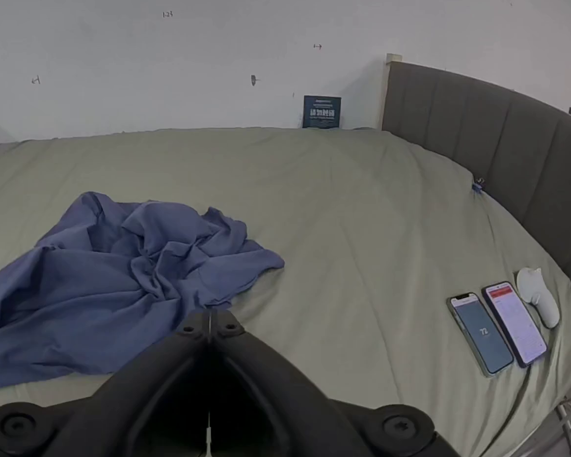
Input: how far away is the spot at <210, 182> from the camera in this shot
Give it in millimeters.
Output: 610 millimeters
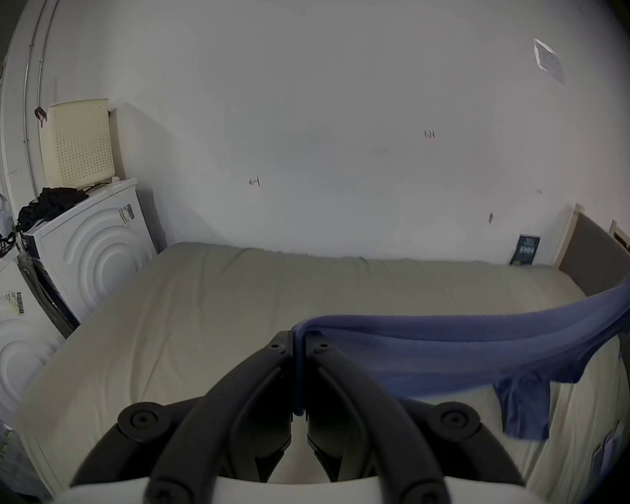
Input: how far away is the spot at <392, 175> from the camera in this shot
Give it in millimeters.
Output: 696 millimeters
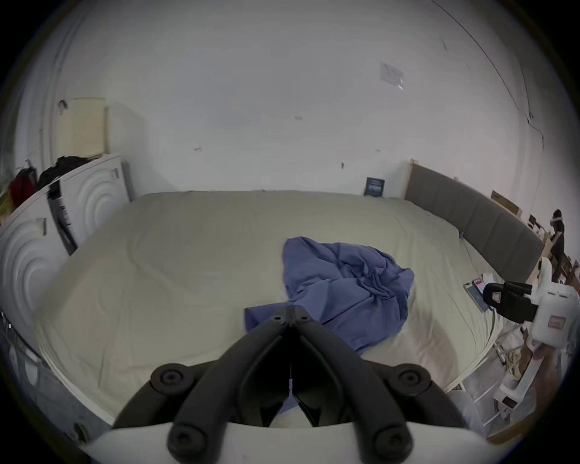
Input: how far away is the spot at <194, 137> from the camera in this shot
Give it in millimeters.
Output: 929 millimeters
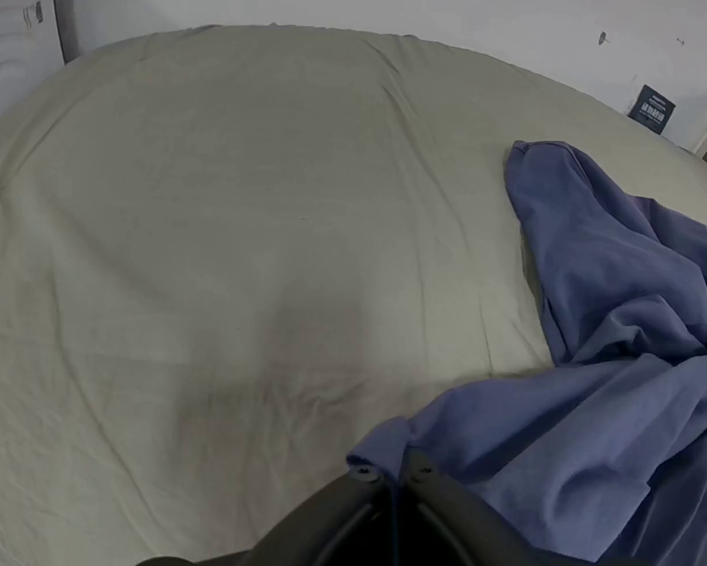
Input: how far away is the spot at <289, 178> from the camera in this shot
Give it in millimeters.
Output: 217 millimeters
